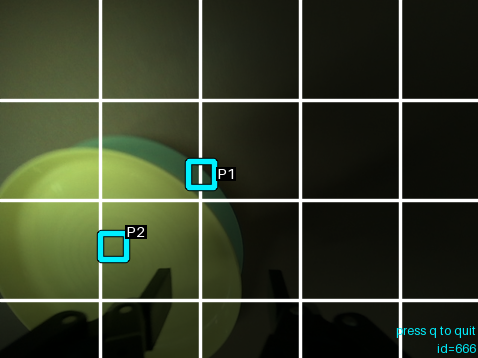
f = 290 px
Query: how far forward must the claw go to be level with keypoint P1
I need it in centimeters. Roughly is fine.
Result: around 6 centimeters
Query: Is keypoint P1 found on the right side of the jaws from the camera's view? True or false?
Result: false
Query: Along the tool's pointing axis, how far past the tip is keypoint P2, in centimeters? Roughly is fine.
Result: around 7 centimeters
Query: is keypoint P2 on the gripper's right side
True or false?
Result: false
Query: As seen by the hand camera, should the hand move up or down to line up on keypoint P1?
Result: up
